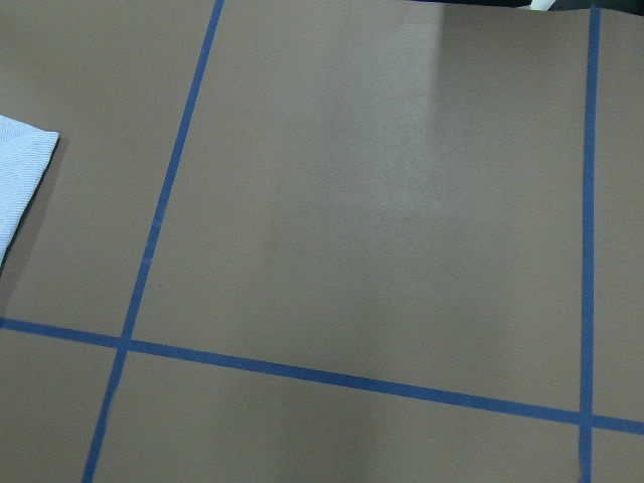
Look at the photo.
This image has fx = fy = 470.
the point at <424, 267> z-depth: 42 cm
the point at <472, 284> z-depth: 41 cm
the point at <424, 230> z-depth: 43 cm
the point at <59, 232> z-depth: 46 cm
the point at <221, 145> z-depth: 47 cm
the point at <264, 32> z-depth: 51 cm
